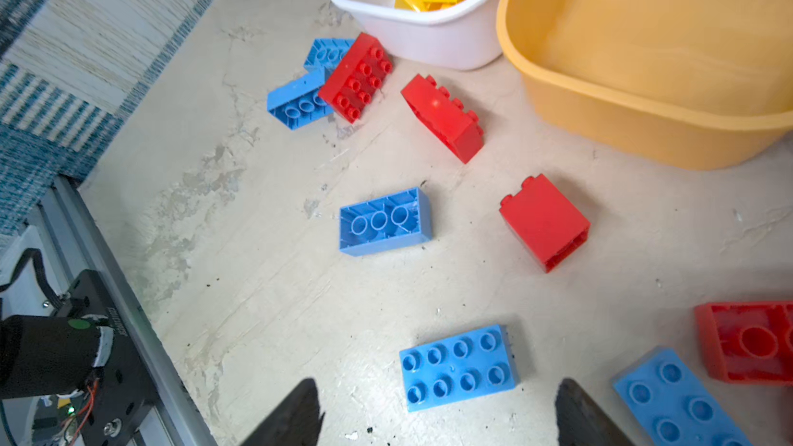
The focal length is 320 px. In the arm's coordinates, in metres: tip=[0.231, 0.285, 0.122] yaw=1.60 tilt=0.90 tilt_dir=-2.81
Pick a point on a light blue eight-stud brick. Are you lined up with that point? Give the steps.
Light blue eight-stud brick: pixel (459, 367)
Going straight down, the gripper lands at: (497, 386)
Error right in the image ≈ -0.022 m
Error up in the image ≈ 0.009 m
Image right, in the arm's axes = (cos(yaw), sin(yaw)) = (cos(1.60), sin(1.60)) = (-0.029, 1.000)
Image up, in the arm's axes = (-sin(yaw), cos(yaw)) = (-1.000, -0.029)
Move = error right × image right + error up × image up = -0.022 × (-0.029, 1.000) + 0.009 × (-1.000, -0.029) = (-0.008, -0.022) m
Goal = tip + move = (0.231, 0.285) + (-0.008, -0.022) = (0.223, 0.263) m
Length of the move = √((-0.008)² + (-0.022)²) = 0.023 m
Lined up (within 0.02 m)? 0.023 ≥ 0.02, so no
